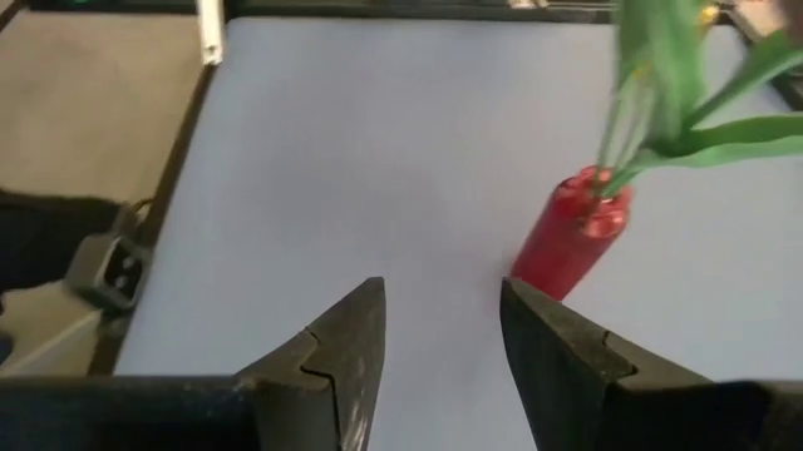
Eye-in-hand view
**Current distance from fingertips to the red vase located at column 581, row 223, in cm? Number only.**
17.6

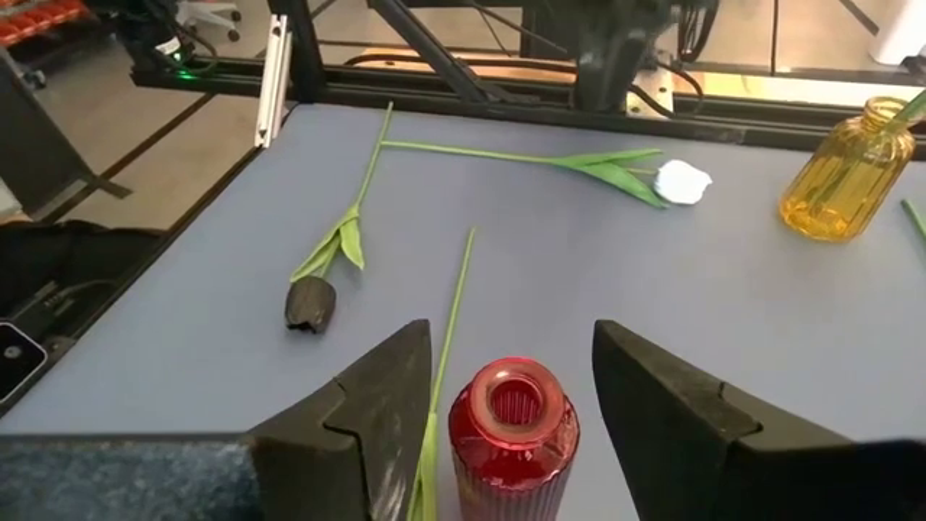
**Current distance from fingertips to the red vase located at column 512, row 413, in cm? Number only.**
7.5

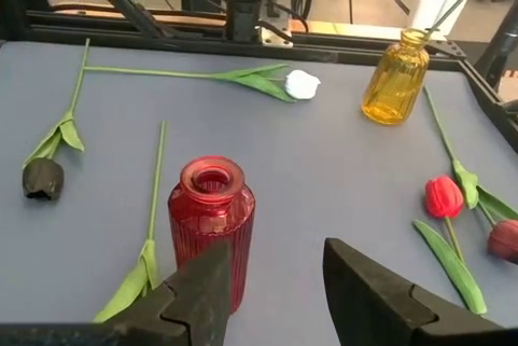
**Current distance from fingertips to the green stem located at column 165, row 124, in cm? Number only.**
35.6

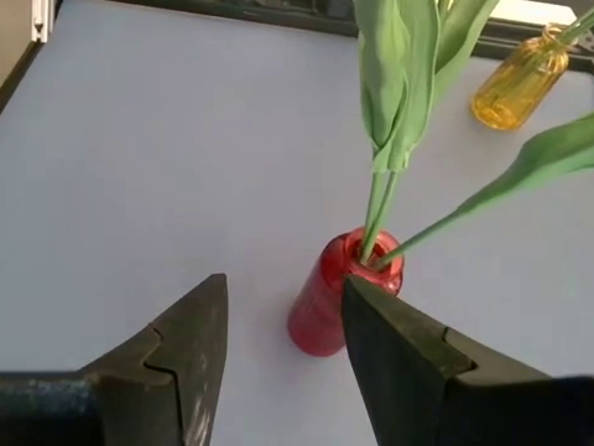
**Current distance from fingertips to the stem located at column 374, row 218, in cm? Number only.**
11.1

